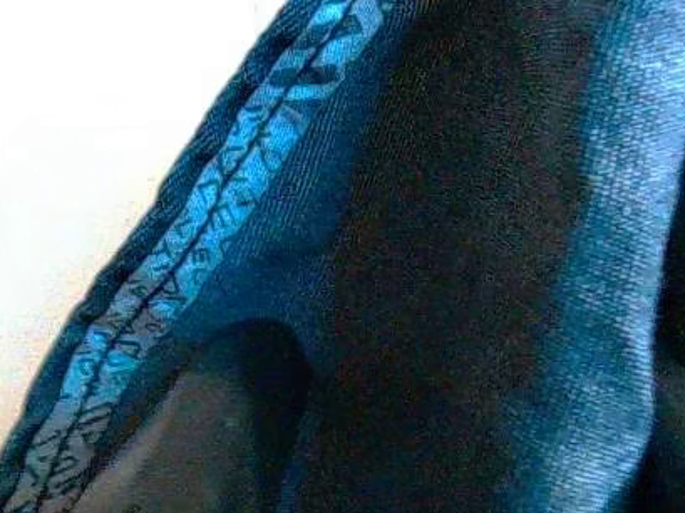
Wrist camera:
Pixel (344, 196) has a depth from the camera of 3.7 in.
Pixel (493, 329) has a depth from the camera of 2.6 in.
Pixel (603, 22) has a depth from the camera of 2.5 in.
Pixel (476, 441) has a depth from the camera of 2.5 in.
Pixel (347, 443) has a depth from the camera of 3.5 in.
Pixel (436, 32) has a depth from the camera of 3.3 in.
